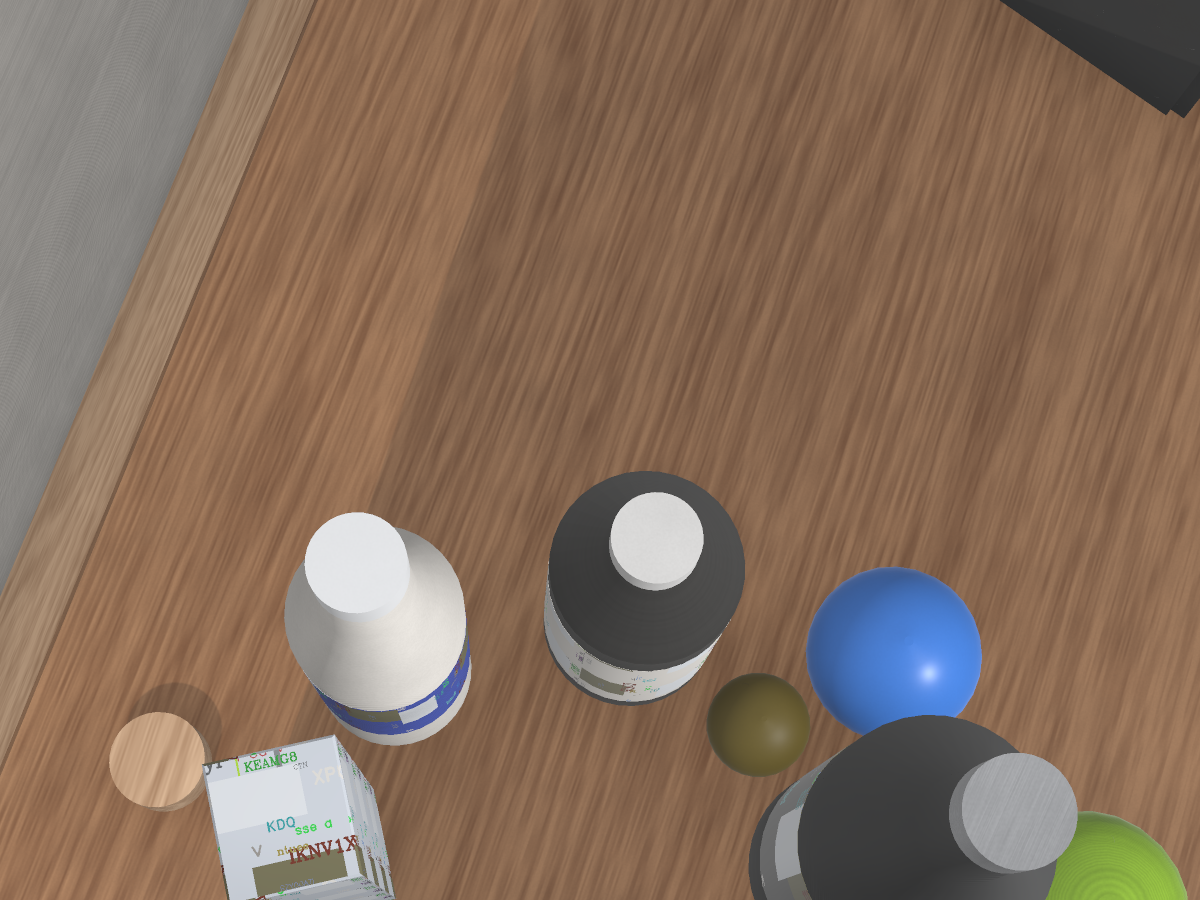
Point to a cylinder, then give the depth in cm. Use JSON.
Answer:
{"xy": [159, 761], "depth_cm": 83.8}

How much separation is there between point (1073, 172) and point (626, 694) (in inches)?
11.71

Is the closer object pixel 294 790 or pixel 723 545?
pixel 294 790

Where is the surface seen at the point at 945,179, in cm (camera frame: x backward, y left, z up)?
(-92.9, -14.5, 11.3)

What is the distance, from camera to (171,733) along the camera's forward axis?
84.1 centimetres

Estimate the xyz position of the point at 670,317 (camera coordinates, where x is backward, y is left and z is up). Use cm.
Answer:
(-91.0, -2.9, 5.4)

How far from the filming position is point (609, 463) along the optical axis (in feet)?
2.936

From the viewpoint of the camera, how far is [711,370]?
906mm

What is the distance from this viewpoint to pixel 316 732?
86.5 centimetres

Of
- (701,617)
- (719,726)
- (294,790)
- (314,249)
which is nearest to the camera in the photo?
(294,790)

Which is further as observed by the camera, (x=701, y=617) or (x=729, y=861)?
(x=729, y=861)

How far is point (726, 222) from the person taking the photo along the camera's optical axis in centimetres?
92.1

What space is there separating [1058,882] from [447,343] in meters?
0.320

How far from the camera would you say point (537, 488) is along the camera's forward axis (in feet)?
2.924

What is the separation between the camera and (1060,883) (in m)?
0.799

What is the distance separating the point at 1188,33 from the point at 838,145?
148 millimetres

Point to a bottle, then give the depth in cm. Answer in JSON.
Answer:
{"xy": [917, 820], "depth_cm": 62.6}

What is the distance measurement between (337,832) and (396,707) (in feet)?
0.316

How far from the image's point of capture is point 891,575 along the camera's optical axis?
83.5 cm
